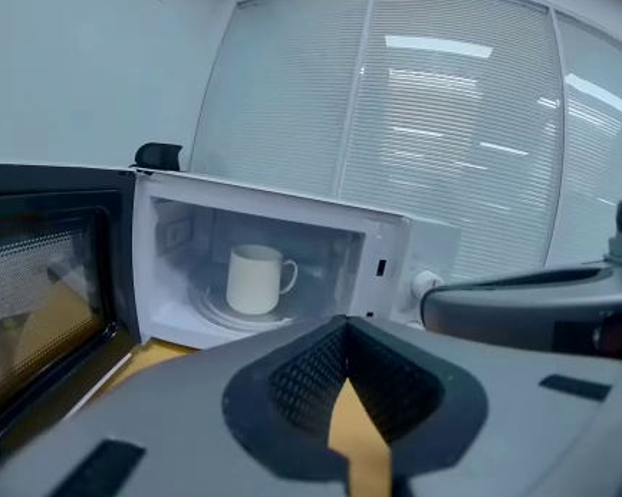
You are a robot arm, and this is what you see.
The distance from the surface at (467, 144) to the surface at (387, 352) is 110.6 cm.
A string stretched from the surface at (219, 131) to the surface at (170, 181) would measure 137.8 cm.
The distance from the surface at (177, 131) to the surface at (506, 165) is 211.1 cm.
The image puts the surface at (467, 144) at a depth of 77.0 cm.
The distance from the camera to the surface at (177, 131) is 138.3 cm.
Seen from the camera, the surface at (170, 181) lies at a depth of 24.6 cm.
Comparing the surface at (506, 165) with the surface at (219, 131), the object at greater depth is the surface at (219, 131).
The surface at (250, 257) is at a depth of 34.0 cm.
